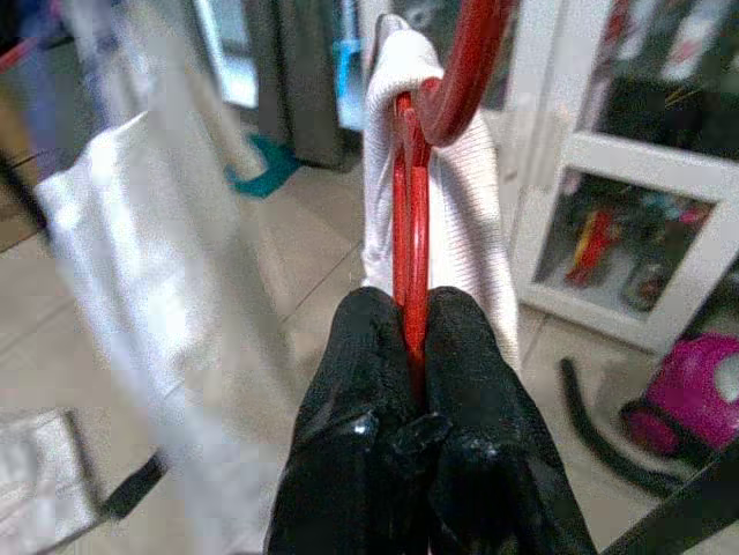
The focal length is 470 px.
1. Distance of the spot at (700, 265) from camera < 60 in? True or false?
true
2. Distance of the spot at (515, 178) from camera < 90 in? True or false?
true
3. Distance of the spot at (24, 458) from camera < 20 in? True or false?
false
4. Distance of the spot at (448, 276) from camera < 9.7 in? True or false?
true
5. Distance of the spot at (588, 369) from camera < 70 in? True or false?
true
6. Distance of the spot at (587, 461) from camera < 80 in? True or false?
true
